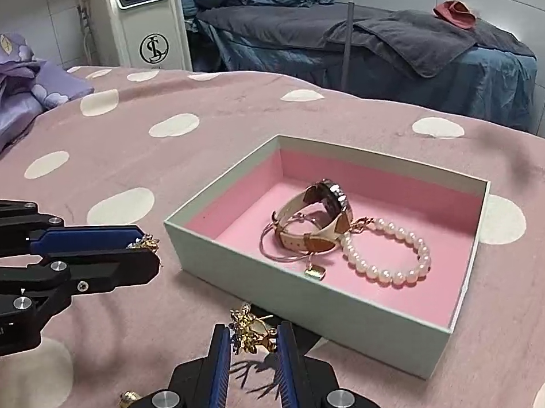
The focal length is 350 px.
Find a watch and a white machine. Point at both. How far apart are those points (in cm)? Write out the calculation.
Watch: at (327, 194), depth ≈ 27.0 cm
White machine: at (132, 20), depth ≈ 118.5 cm
Gap in the image plane ≈ 104.7 cm
Depth gap = 118.5 - 27.0 = 91.5 cm
Total distance = sqrt(gap in the image plane^2 + depth gap^2) = sqrt(104.7^2 + 91.5^2) = 139.0 cm
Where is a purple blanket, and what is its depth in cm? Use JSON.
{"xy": [4, 87], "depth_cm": 48.0}
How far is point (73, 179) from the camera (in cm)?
38.6
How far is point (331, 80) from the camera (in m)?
0.98
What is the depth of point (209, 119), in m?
0.47
